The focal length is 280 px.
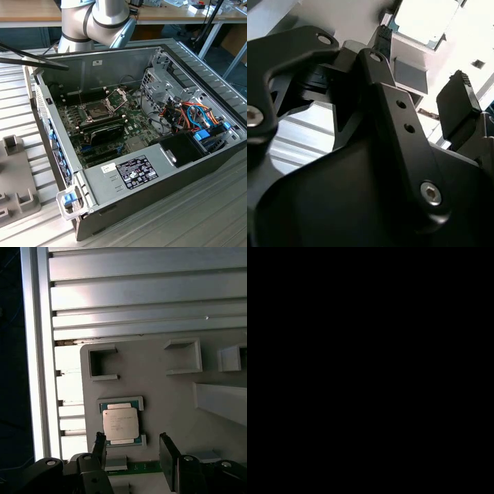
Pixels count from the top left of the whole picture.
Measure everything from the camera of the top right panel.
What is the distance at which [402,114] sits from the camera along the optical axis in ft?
0.288

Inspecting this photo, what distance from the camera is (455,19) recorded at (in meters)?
0.223

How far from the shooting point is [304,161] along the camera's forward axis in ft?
1.278

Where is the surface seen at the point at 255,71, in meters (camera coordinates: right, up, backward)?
(-0.032, 0.015, -0.080)

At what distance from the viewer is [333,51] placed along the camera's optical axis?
109 millimetres

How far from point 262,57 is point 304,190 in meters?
0.046

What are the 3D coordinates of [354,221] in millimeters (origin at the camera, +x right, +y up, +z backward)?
(-3, -22, -62)

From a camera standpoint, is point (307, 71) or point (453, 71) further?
point (453, 71)

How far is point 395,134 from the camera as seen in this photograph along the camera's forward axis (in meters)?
0.079

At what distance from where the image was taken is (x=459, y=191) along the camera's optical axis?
3.27 inches

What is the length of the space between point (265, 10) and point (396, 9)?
104 mm

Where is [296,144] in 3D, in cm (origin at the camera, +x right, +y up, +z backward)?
(-9.4, -2.7, -36.6)

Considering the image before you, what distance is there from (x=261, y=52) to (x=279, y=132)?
278mm

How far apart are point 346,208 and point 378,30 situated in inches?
4.24

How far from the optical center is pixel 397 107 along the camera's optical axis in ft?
0.294

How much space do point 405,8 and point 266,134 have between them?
0.593 feet

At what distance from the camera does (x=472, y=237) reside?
0.071 meters

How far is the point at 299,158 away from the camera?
0.386 metres

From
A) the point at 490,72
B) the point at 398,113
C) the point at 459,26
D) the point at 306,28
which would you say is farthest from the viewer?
the point at 490,72

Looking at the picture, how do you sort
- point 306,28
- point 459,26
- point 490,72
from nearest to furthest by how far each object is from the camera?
point 306,28 → point 459,26 → point 490,72

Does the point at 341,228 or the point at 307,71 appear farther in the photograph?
the point at 307,71

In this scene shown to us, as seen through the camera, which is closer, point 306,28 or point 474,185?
point 474,185

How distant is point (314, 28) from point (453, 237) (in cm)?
9.3
